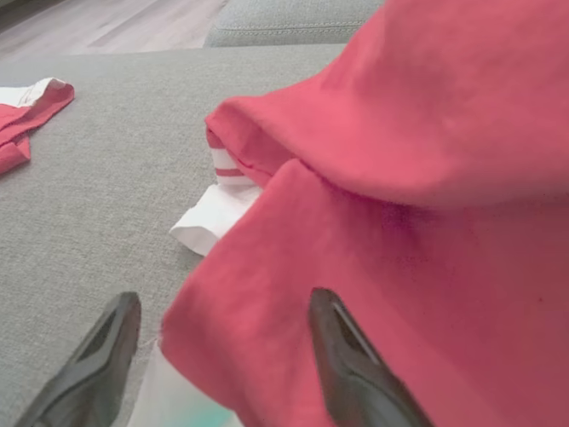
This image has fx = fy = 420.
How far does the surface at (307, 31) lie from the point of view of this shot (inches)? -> 21.7 inches.
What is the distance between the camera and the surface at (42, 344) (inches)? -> 5.9 inches.
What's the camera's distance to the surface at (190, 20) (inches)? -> 73.3 inches.
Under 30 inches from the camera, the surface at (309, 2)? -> Yes.
